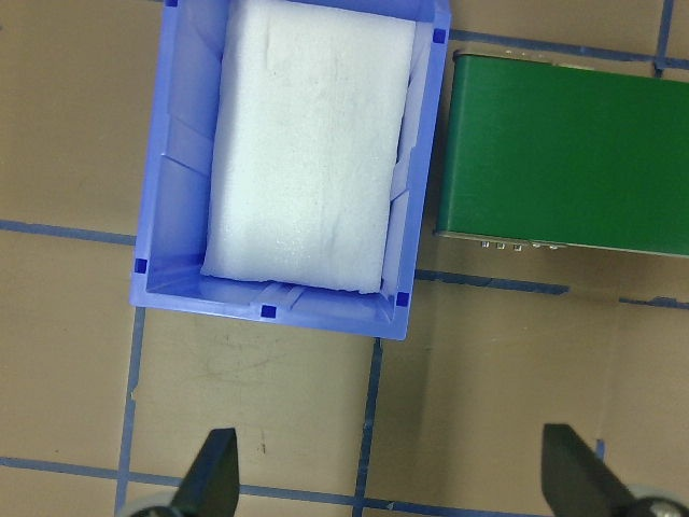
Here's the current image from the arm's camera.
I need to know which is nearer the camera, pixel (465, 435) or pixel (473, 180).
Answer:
Pixel (473, 180)
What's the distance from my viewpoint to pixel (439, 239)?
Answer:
Approximately 497 mm
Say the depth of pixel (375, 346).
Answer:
Approximately 502 mm
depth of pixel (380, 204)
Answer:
Approximately 462 mm
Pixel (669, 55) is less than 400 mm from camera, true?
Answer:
No
